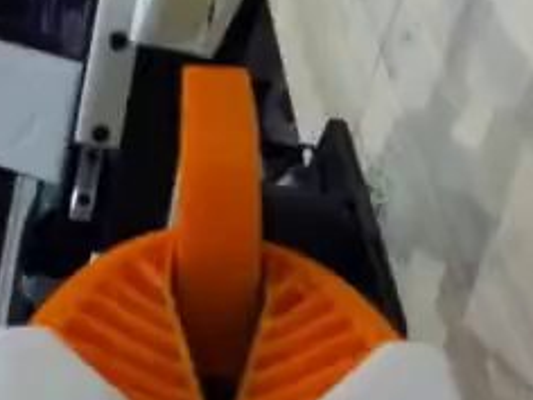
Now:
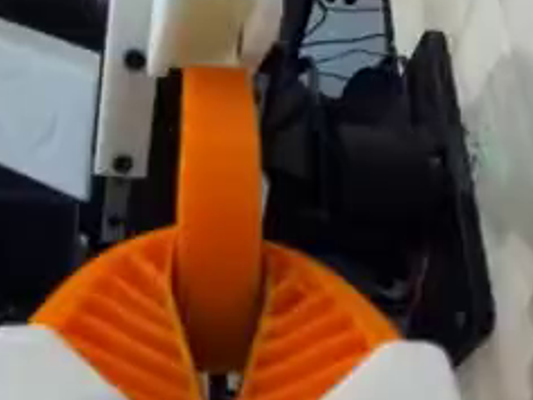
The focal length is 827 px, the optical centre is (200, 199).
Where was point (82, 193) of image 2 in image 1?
[54, 175]
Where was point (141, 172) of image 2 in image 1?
[115, 143]
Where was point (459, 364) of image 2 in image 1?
hidden
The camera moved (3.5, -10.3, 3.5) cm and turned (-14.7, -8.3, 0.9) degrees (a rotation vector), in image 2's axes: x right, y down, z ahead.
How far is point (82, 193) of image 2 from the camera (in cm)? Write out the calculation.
Same point in image 1: (54, 175)
Lens distortion: small
Without the rotation = (54, 175) rotated by (14.7, 8.3, -0.9) degrees = (170, -41)
Parallax in y = -41 - 193 = -234 px
Pixels from centre = -41 - 199 = -240 px
Depth = (focal length * move down - pixels from centre * move ahead) / parallax = (827 * (-10.3) - (-240) * 3.5) / (-234) = (-8518.1 - (-840)) / (-234) = -7678.1 / (-234) = 32.8 cm
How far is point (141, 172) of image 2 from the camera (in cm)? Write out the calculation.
Same point in image 1: (115, 143)
Lens distortion: small
Without the rotation = (115, 143) rotated by (14.7, 8.3, -0.9) degrees = (232, -78)
Parallax in y = -78 - 172 = -250 px
Pixels from centre = -78 - 199 = -277 px
Depth = (focal length * move down - pixels from centre * move ahead) / parallax = (827 * (-10.3) - (-277) * 3.5) / (-250) = (-8518.1 - (-969.5)) / (-250) = -7548.6 / (-250) = 30.2 cm
